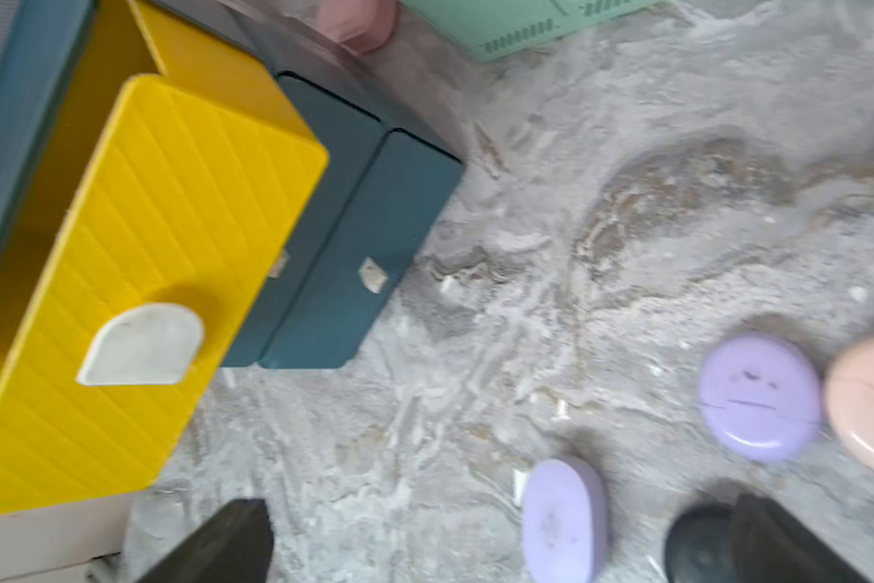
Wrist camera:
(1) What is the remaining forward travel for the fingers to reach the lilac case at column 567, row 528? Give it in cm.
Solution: 9.8 centimeters
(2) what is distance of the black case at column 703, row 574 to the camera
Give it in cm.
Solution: 21.1 centimeters
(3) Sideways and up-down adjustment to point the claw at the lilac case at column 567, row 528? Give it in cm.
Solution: 2.9 centimeters to the right / 13.9 centimeters down
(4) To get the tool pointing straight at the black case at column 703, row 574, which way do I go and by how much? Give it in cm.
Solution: 8.2 centimeters to the right / 12.5 centimeters down
